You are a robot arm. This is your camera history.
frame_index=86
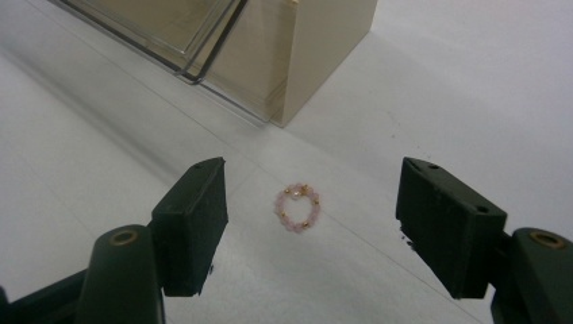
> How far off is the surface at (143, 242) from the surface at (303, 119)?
The distance is about 6.0 inches.
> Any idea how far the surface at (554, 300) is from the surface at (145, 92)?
Just about 9.4 inches.
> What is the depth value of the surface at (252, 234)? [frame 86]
Close to 6.5 inches.
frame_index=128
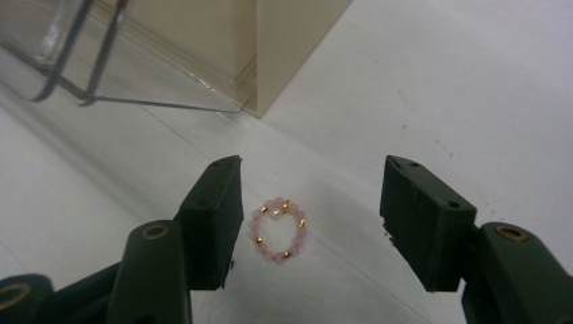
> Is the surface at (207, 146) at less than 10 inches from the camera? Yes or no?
yes
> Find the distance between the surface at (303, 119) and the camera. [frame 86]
Maybe 8.0 inches.
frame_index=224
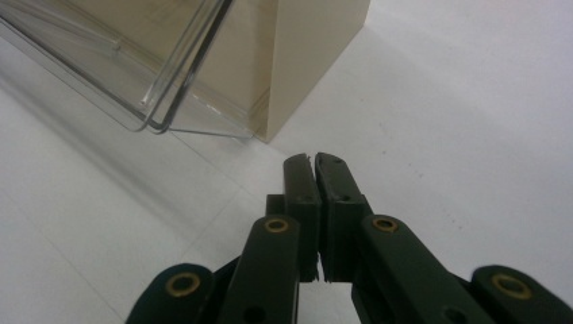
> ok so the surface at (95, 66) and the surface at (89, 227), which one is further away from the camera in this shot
The surface at (95, 66) is farther.
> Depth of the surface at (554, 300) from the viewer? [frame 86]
The camera is 1.9 inches from the surface at (554, 300).
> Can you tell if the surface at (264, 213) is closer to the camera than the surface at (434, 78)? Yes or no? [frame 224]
yes
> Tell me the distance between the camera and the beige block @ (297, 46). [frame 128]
5.6 inches from the camera.
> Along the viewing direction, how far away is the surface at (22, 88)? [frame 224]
8.3 inches from the camera.
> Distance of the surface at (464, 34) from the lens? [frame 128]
I'd estimate 6.4 inches.
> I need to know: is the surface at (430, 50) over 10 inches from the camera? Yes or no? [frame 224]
no
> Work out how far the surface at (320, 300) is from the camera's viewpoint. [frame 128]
Approximately 4.9 inches.
